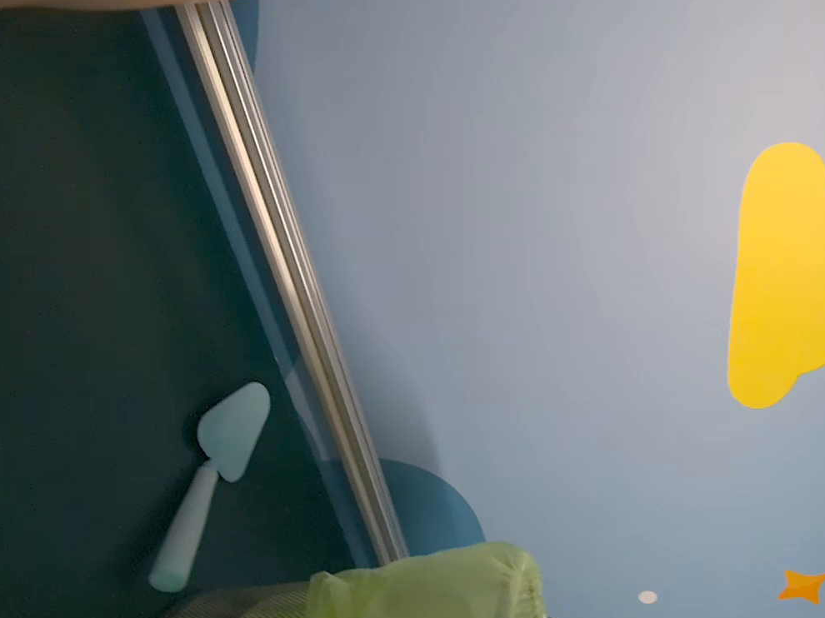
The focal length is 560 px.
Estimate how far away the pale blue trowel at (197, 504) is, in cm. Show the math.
True span: about 19.2 cm
Edges: (162, 590), (247, 384)
Apparent span = sqrt((247 - 162)^2 + (590 - 384)^2) = 223 px
Depth = focal length * true span / apparent span = 560 * 19.2 / 223 = 48.2 cm
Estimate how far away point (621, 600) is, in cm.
75.8
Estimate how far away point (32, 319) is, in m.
0.349
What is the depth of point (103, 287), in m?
0.402
